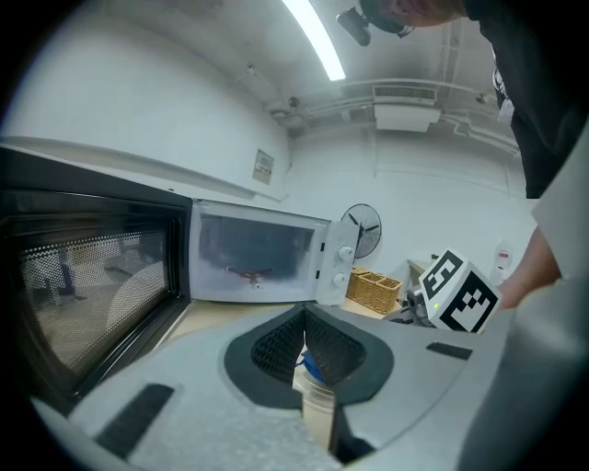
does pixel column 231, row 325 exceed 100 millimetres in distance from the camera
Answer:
no
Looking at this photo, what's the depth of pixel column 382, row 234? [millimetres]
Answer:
approximately 1913 millimetres
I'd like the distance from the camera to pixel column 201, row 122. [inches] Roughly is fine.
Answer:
approximately 47 inches
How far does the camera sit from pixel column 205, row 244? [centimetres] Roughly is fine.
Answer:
approximately 40 centimetres
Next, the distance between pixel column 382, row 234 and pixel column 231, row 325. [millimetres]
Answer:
approximately 2253 millimetres
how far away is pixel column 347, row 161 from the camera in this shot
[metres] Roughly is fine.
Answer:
approximately 2.15 metres
